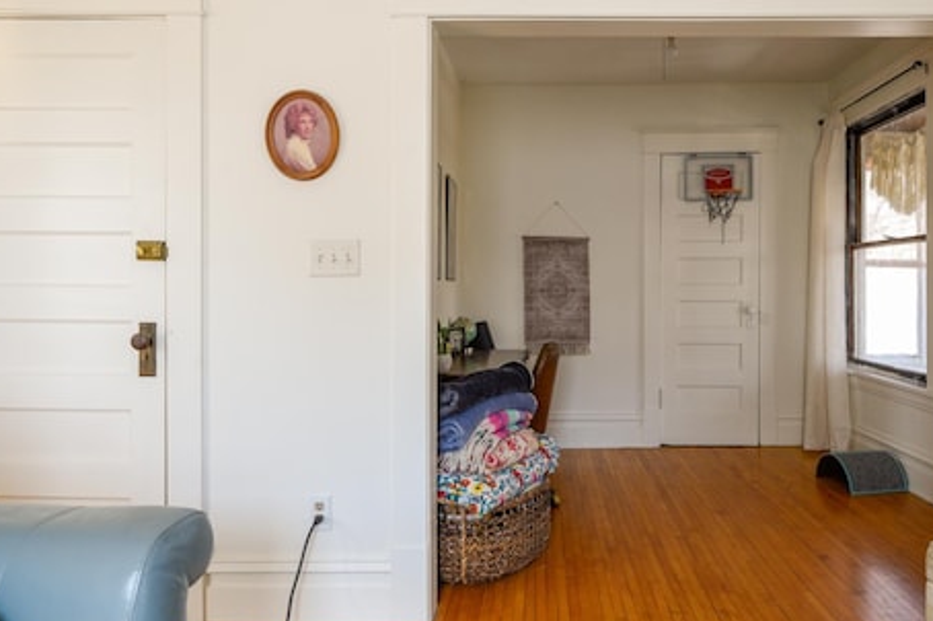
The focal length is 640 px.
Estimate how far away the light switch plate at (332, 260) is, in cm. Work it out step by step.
Opposite edges: (310, 258), (360, 258)
Actual size ~ 17.5 cm
Size in the image = 360 - 310 = 50 px
Depth = focal length * actual size / size in the image = 640 * 17.5 / 50 = 224.0 cm
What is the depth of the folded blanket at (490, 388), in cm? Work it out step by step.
Opposite edges: (437, 400), (529, 371)
Actual size ~ 38.0 cm
Size in the image = sqrt((529 - 437)**2 + (400 - 371)**2) = 96 px
Depth = focal length * actual size / size in the image = 640 * 38.0 / 96 = 253.3 cm
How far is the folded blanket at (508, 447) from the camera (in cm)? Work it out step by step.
Opposite edges: (482, 461), (539, 440)
Actual size ~ 24.5 cm
Size in the image = sqrt((539 - 482)**2 + (461 - 440)**2) = 61 px
Depth = focal length * actual size / size in the image = 640 * 24.5 / 61 = 257.0 cm
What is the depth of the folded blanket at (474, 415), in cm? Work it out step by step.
Opposite edges: (438, 438), (535, 397)
Actual size ~ 40.6 cm
Size in the image = sqrt((535 - 438)**2 + (438 - 397)**2) = 105 px
Depth = focal length * actual size / size in the image = 640 * 40.6 / 105 = 247.5 cm
